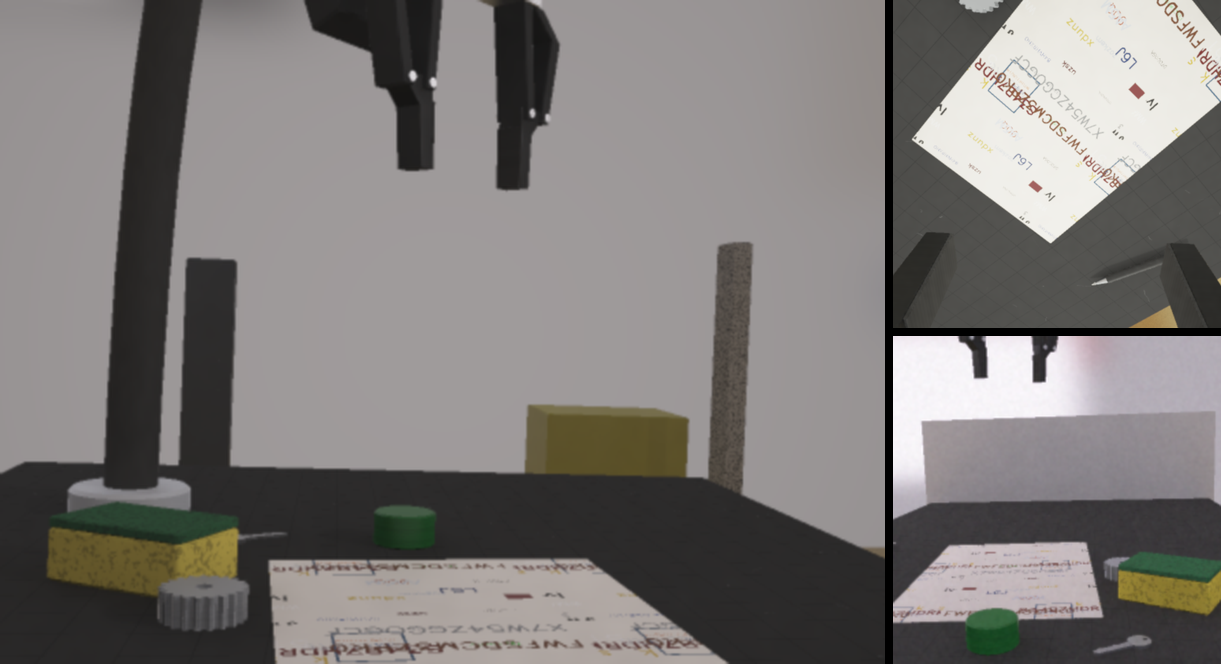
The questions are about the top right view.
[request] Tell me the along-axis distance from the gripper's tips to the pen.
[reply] 22.4 cm
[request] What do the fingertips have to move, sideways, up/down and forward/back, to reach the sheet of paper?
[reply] right 1.6 cm, up 0.8 cm, forward 22.9 cm
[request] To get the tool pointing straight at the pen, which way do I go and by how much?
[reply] right 8.9 cm, down 22.8 cm
